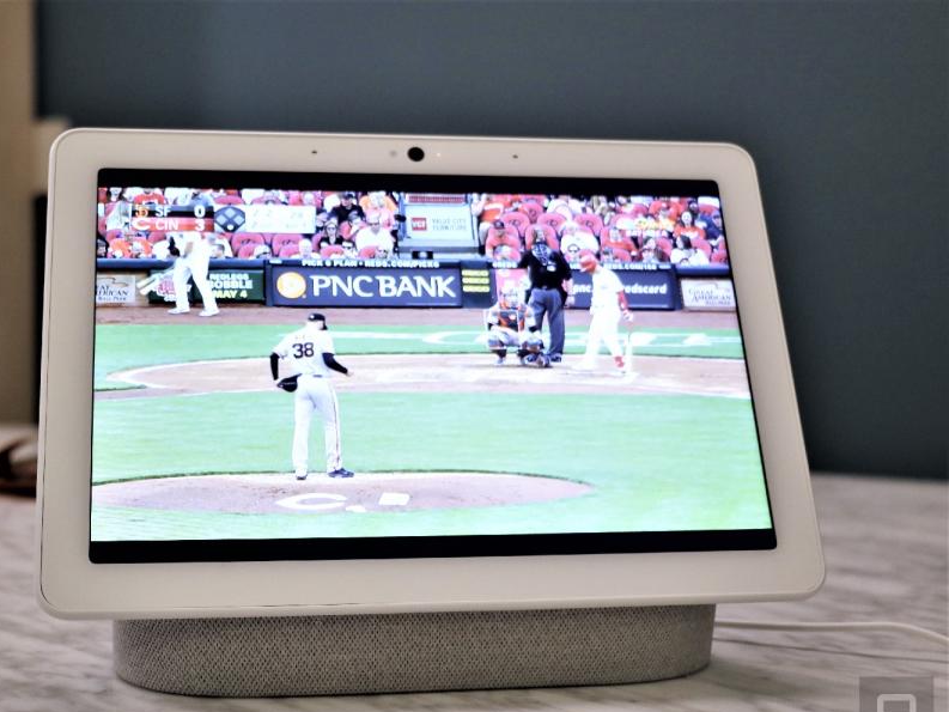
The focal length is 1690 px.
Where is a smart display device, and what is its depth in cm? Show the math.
Position in the image: (409, 381)
Opposite edges: (44, 363), (792, 393)
Span in the image = sqrt((792 - 44)^2 + (393 - 363)^2) = 749 px
Actual span: about 25.0 cm
Depth = focal length * actual span / span in the image = 1690 * 25.0 / 749 = 56.4 cm
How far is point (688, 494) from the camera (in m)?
0.564
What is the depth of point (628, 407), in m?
0.576
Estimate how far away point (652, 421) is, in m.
0.576
